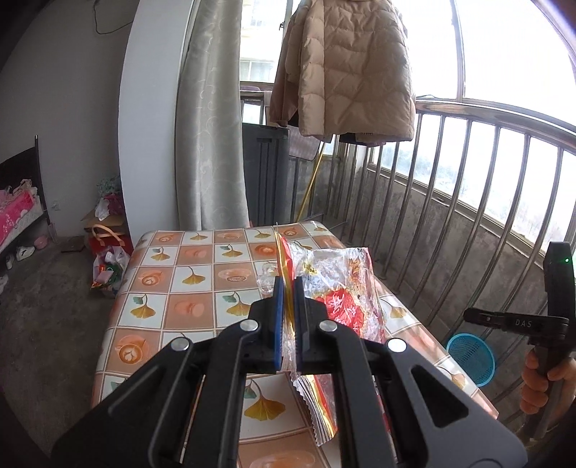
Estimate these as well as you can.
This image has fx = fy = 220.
What distance separates the spot at <279, 158> from the camera (cm)? A rough figure will do.
104
how about the spot at <295, 415>, is it farther than 40 cm from the camera
(yes/no)
no
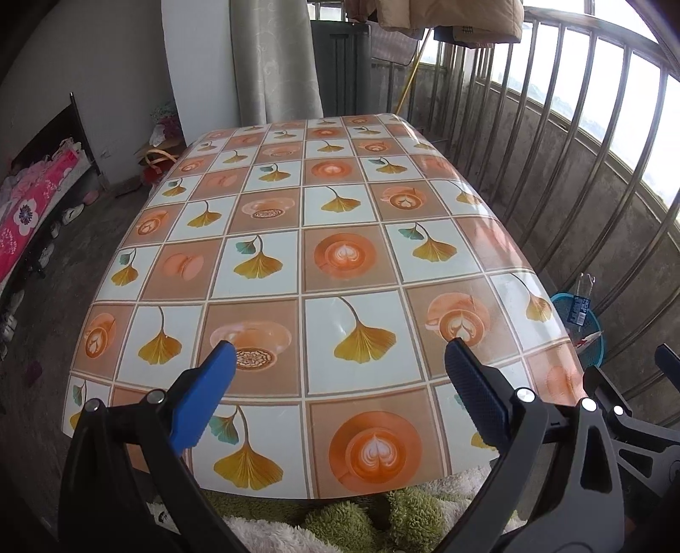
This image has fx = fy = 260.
What distance separates the spot at <385, 103> from the camera (cm)? A rough figure will do.
145
how about the spot at <545, 241>, is it farther than 200 cm from the camera
(yes/no)
no
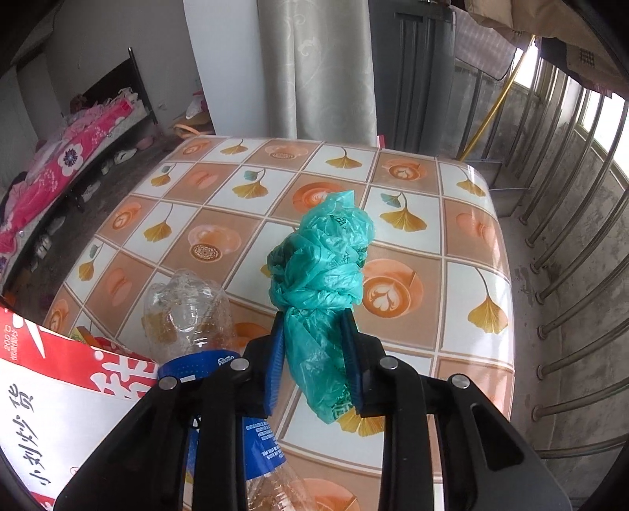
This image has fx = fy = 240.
What distance separates the spot at <196, 141> from the camera (cm)? A rough figure will do.
44
how about the spot at <340, 279>, is it farther than 19 cm from the camera
(yes/no)
no
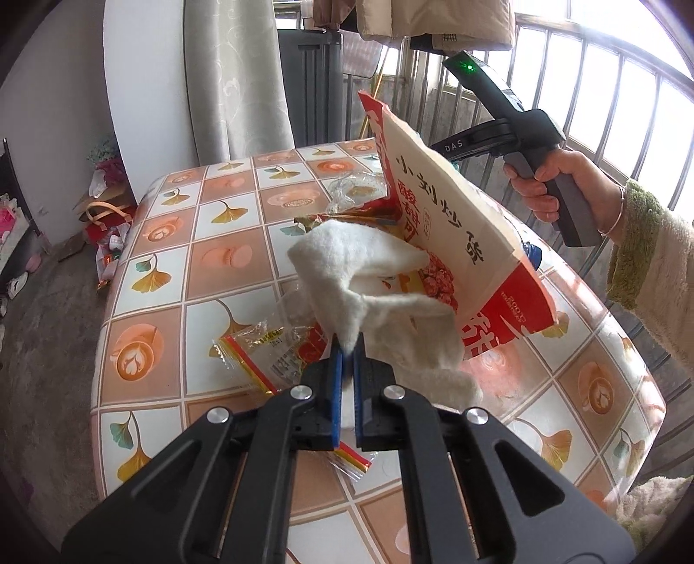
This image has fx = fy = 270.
What distance separates the spot at <273, 208> from the camera (cm)? A rough figure will do.
35
how about the spot at <467, 429>, is it farther than 10 cm from the camera
(yes/no)
no
